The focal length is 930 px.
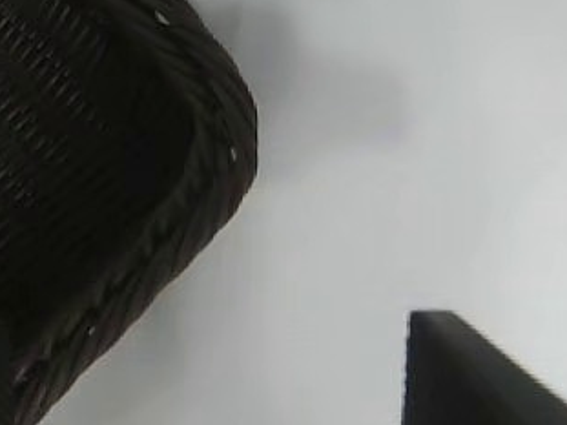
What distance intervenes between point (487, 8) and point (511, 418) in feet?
0.766

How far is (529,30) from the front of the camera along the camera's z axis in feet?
1.011

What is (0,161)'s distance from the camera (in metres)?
0.339

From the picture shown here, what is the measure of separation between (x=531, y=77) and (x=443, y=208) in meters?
0.050

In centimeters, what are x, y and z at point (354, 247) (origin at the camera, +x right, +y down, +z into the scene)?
(2.4, 1.1, 31.8)

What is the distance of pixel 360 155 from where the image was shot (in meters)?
0.318

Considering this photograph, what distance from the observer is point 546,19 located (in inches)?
12.11

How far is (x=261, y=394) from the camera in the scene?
0.324 m

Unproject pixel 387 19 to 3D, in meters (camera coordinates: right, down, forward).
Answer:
(0.035, -0.065, 0.317)

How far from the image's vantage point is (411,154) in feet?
1.032

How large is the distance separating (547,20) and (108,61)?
0.489 feet

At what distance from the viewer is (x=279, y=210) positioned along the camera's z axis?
12.73 inches

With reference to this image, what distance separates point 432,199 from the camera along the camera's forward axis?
313 millimetres

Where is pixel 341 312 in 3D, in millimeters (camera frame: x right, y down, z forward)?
(19, 33, 319)

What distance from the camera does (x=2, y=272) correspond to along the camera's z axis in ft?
1.100

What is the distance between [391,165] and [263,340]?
73mm

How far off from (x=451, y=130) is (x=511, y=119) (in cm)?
1.9

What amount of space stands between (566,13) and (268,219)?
0.116 m
